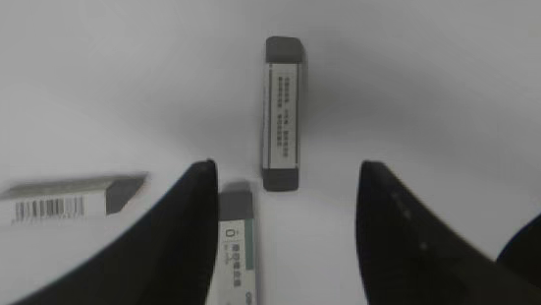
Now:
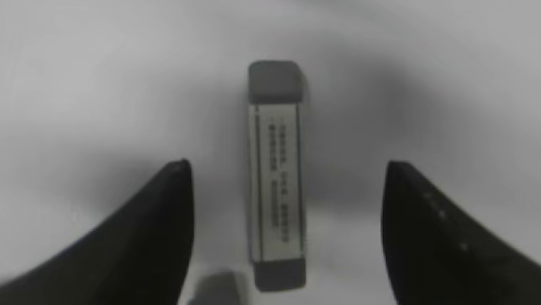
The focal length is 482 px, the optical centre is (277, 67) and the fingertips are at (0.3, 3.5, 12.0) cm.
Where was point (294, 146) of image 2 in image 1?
[294, 91]
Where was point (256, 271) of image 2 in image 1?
[264, 175]
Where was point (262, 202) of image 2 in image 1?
[271, 128]
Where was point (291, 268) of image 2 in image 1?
[288, 175]
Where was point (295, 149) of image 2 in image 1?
[295, 94]
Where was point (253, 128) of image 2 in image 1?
[267, 78]
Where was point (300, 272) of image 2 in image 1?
[295, 178]
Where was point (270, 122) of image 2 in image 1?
[279, 75]
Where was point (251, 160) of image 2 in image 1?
[265, 100]
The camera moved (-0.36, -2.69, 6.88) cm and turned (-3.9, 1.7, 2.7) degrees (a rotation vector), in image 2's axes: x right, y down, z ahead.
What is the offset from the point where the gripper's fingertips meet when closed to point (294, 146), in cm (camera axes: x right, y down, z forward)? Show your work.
Same point in image 1: (294, 91)
Lens distortion: small
With the camera's turn undone = (294, 91) rotated by (3.9, -1.7, -2.7) degrees = (280, 58)
Parallax in y = 58 - 146 = -88 px
Pixels from centre = 58 - 67 = -9 px
Depth = (focal length * move down - pixels from centre * move ahead) / parallax = (482 * (-2.69) - (-9) * 6.88) / (-88) = (-1296.58 - (-61.92)) / (-88) = -1234.66 / (-88) = 14.0 cm
Right of the camera = (x - centre x) * depth / focal length = (294 - 277) * 14.0 / 482 = 0.5 cm
Down from the camera = (y - centre y) * depth / focal length = (146 - 67) * 14.0 / 482 = 2.3 cm
From the fingertips = (right, down, depth) - fingertips = (0.5, 2.3, 14.0) - (0.3, 3.5, 12.0) = (0.2, -1.2, 2.0) cm
Between the fingers? no
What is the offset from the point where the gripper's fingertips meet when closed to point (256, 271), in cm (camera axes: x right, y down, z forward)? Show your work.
Same point in image 1: (264, 175)
Lens distortion: small
With the camera's turn undone = (264, 175) rotated by (3.9, -1.7, -2.7) degrees = (254, 142)
Parallax in y = 142 - 271 = -129 px
Pixels from centre = 142 - 67 = 75 px
Depth = (focal length * move down - pixels from centre * move ahead) / parallax = (482 * (-2.69) - 75 * 6.88) / (-129) = (-1296.58 - 516) / (-129) = -1812.58 / (-129) = 14.1 cm
Right of the camera = (x - centre x) * depth / focal length = (256 - 277) * 14.1 / 482 = -0.6 cm
Down from the camera = (y - centre y) * depth / focal length = (271 - 67) * 14.1 / 482 = 6.0 cm
From the fingertips = (right, down, depth) - fingertips = (-0.6, 6.0, 14.1) - (0.3, 3.5, 12.0) = (-0.9, 2.5, 2.1) cm
Between the fingers? no
